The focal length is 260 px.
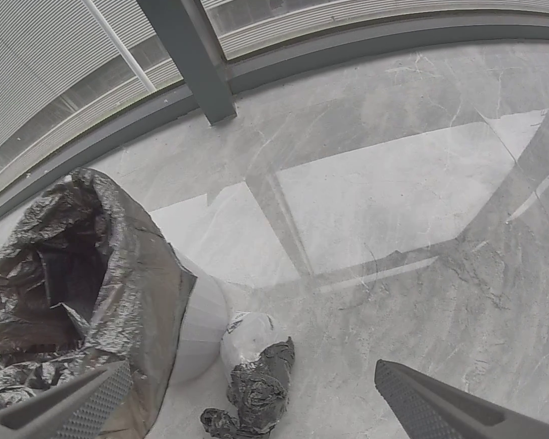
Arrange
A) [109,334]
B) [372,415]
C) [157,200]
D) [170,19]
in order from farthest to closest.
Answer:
1. [157,200]
2. [170,19]
3. [372,415]
4. [109,334]

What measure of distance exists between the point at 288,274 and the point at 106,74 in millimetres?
641

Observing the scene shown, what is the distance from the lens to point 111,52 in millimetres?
482

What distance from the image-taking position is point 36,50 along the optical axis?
1.298ft

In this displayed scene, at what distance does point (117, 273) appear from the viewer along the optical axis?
138 millimetres

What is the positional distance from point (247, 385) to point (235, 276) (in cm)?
17.0

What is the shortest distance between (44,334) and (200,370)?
0.688 ft

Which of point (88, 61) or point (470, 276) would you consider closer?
point (470, 276)

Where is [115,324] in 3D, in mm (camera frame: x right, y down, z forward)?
(-87, 58, 120)

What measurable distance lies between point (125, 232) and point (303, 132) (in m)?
0.39

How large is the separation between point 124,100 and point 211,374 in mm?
688

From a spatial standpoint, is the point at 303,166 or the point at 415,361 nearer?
the point at 415,361

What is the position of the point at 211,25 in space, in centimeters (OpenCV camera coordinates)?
(-12.9, -43.0, 48.8)

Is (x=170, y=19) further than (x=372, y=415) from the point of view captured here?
Yes

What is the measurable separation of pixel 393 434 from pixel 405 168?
375 millimetres

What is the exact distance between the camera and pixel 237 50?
56.2cm

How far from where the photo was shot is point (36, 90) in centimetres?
47.6

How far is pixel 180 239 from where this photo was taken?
0.44 m

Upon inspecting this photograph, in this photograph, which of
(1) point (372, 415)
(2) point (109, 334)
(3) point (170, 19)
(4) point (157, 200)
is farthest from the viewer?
(4) point (157, 200)

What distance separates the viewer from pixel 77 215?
0.739 feet

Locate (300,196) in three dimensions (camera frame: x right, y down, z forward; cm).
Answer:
(4.2, -3.7, 41.7)

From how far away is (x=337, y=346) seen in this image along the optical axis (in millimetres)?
308

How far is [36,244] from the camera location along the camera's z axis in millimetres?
212
